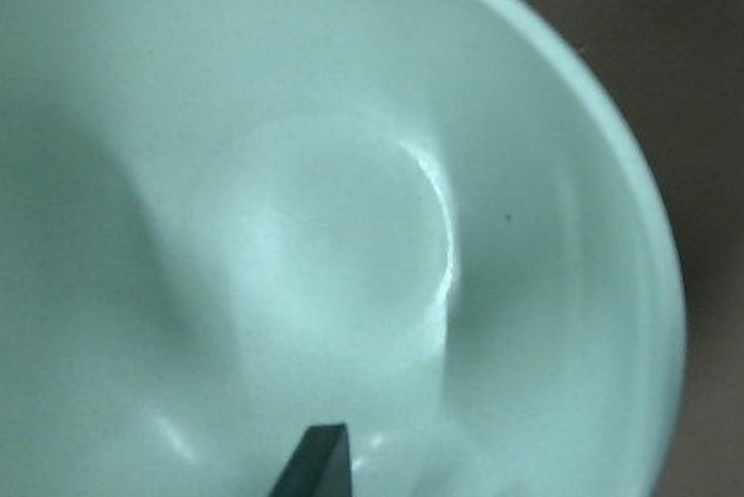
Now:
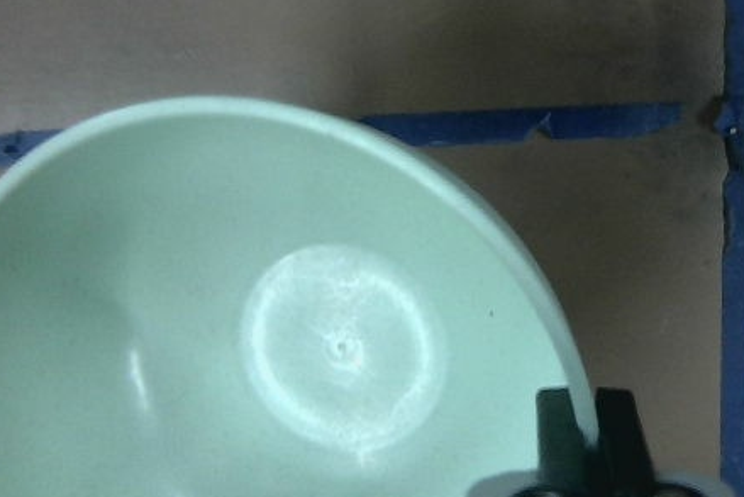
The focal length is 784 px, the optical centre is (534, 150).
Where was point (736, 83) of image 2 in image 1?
out of view
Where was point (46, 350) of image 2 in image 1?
out of view
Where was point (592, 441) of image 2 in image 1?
on the gripper
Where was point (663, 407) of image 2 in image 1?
out of view
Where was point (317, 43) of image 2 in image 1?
out of view
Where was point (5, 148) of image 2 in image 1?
out of view
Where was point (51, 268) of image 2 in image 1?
out of view
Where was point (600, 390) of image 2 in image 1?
on the gripper
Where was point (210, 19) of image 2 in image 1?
out of view
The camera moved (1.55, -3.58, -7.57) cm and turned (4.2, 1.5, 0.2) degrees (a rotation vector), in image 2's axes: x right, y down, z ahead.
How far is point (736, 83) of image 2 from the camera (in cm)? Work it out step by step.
Same point in image 1: out of view, so can't triangulate
Depth ≈ 23.2 cm
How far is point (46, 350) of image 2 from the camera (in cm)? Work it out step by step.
Same point in image 1: out of view, so can't triangulate
Depth ≈ 17.2 cm
